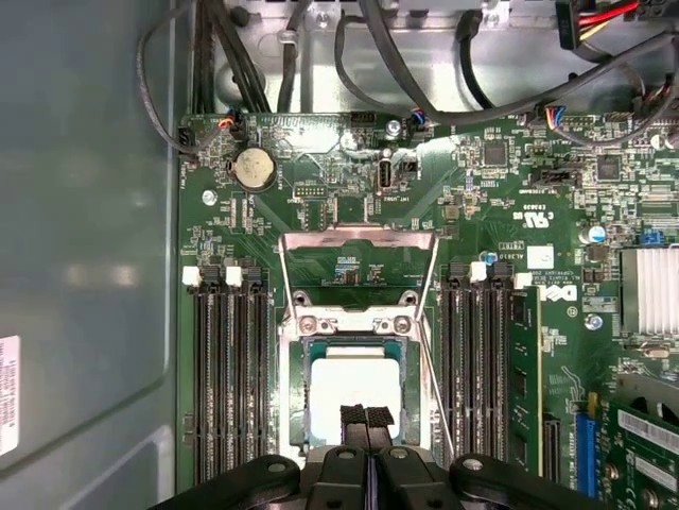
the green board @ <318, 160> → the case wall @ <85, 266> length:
11.8 cm
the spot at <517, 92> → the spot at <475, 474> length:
20.2 cm
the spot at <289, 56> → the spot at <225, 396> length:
18.5 cm
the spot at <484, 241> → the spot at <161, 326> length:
16.5 cm
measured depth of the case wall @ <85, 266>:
14.3 cm
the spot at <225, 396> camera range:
21.0 cm
